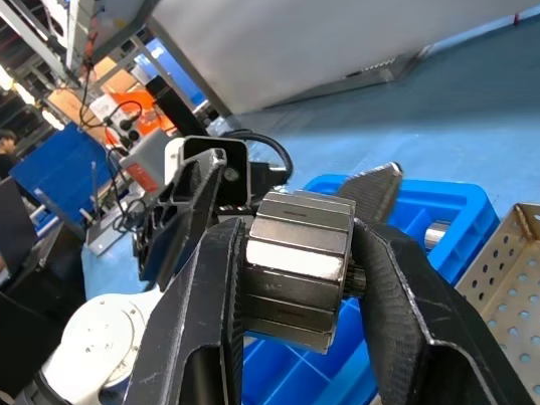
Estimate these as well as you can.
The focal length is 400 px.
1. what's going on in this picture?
a black gripper is holding a metal part above a blue divided tray on a blue work surface, with cables and equipment in the background.
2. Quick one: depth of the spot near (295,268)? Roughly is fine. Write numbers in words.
eighty-five millimetres
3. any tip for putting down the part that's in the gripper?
lower it gently before letting go
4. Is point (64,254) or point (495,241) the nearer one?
point (495,241)
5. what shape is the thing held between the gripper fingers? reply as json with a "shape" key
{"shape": "roughly cylindrical with flat facets"}
